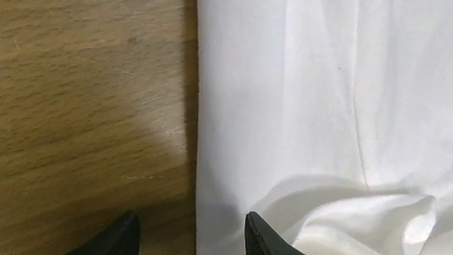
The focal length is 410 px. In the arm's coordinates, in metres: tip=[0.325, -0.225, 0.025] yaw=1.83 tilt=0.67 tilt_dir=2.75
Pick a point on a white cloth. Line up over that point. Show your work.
White cloth: pixel (368, 44)
Spot straight below the gripper: (176, 208)
Error right in the picture ≈ 0.086 m
Error up in the picture ≈ 0.059 m
Picture right, in the arm's axes = (cos(yaw), sin(yaw)) = (cos(1.83), sin(1.83)) = (-0.256, 0.967)
Picture up, in the arm's axes = (-sin(yaw), cos(yaw)) = (-0.967, -0.256)
Move = error right × picture right + error up × picture up = 0.086 × (-0.256, 0.967) + 0.059 × (-0.967, -0.256) = (-0.079, 0.068) m
Goal = tip + move = (0.325, -0.225) + (-0.079, 0.068) = (0.246, -0.157) m
Length of the move = √((-0.079)² + 0.068²) = 0.104 m
Lined up before the move (within 0.02 m)? 0.104 ≥ 0.02, so no
